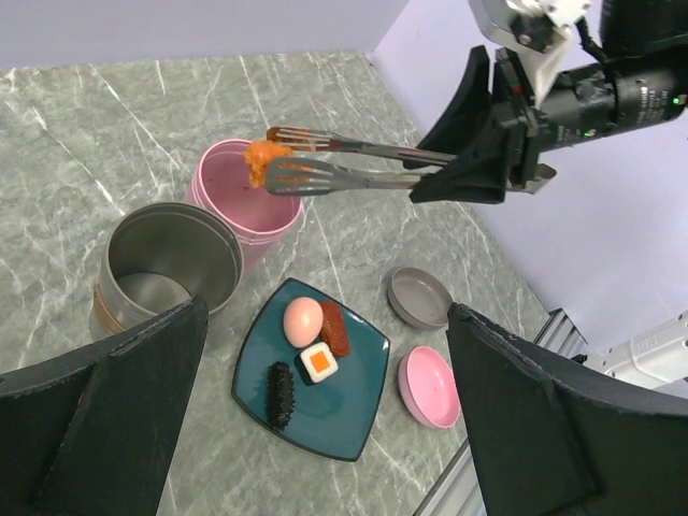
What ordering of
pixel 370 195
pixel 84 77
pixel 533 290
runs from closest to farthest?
pixel 84 77, pixel 370 195, pixel 533 290

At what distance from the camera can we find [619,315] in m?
0.829

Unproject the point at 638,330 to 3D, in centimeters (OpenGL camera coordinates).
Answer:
(58.0, -13.7, -81.8)

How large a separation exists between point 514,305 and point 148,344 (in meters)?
0.806

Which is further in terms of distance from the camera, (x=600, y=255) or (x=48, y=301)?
(x=600, y=255)

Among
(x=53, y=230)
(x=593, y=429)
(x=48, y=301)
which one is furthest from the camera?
(x=53, y=230)

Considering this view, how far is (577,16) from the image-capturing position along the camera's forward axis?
239 millimetres

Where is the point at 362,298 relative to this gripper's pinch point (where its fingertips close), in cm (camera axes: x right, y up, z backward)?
(3.5, -3.7, -46.7)

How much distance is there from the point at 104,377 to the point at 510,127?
277 mm

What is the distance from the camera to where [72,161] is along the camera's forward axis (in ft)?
1.561

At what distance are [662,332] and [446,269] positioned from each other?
0.325 metres

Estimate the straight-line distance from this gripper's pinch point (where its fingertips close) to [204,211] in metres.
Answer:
0.244

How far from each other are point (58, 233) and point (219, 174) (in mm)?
177

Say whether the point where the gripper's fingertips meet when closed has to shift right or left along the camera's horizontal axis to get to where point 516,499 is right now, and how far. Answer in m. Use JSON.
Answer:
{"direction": "right", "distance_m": 0.043}

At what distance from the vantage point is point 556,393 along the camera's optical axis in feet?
0.242

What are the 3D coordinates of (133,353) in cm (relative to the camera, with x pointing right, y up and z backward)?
(-5.0, -2.2, -9.9)

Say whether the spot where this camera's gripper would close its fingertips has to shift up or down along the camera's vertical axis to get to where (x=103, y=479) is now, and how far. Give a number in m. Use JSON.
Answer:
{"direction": "down", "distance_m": 0.029}

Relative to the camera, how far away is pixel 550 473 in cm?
7.5

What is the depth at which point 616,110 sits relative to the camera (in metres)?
0.298

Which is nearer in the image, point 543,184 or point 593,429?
point 593,429

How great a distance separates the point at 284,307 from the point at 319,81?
1.587ft

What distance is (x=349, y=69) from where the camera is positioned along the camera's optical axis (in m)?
0.865

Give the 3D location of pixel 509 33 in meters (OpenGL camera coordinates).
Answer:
(0.099, 0.135, -0.248)

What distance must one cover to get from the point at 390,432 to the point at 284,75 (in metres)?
0.609

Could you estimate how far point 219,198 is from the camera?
0.496m

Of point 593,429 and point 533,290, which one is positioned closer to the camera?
point 593,429

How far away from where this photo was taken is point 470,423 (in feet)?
0.399
